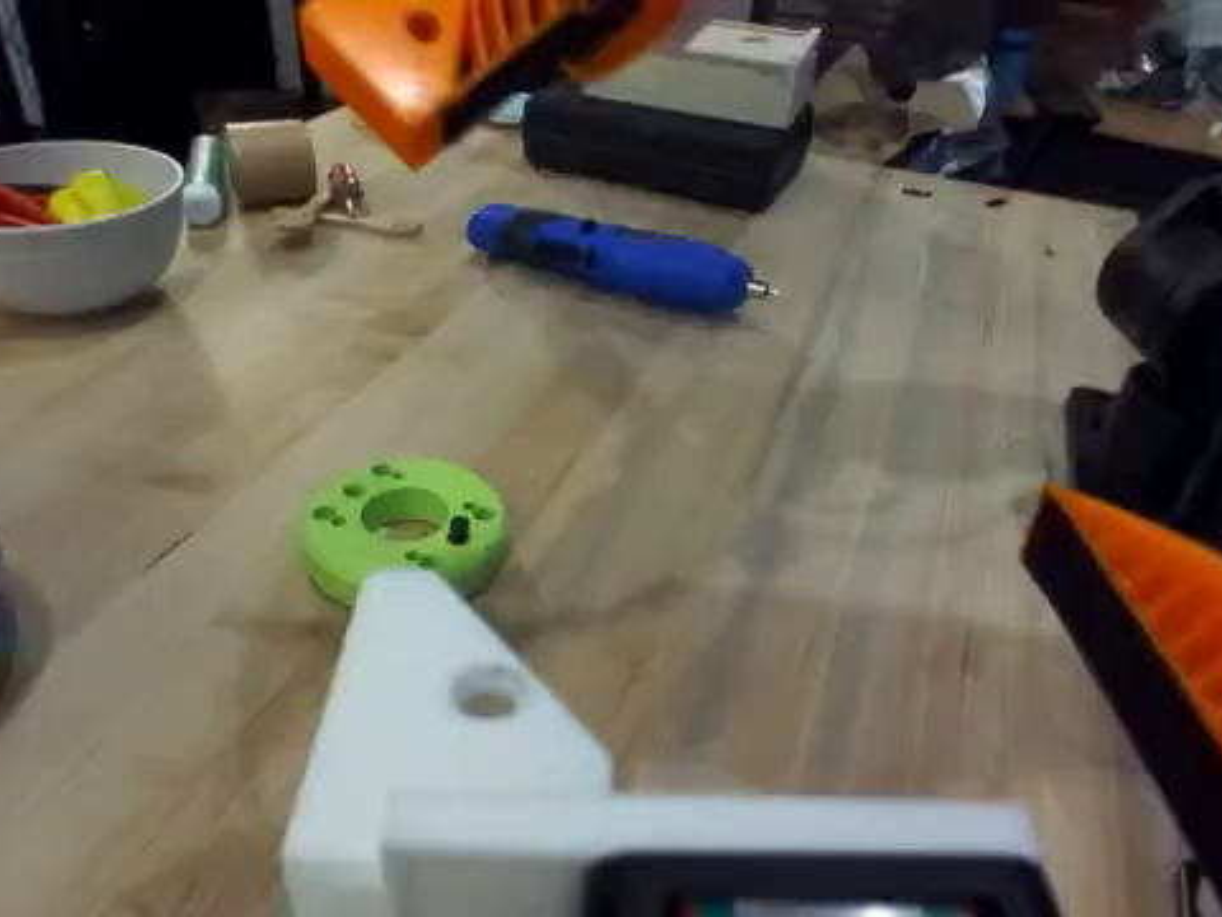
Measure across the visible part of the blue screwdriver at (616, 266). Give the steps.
Real size: about 4.4 cm
Endpoints: (610, 292), (626, 228)
Size in pixels = sqrt((626 - 610)^2 + (292 - 228)^2) = 66 px
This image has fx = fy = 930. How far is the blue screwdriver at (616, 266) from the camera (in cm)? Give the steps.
Depth = focal length * real size / size in pixels = 930 * 4.4 / 66 = 62.0 cm
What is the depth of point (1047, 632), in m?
0.405
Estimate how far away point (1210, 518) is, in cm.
44.8
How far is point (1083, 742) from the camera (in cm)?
35.8
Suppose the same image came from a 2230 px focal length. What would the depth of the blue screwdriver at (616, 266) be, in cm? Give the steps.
Depth = focal length * real size / size in pixels = 2230 * 4.4 / 66 = 148.7 cm
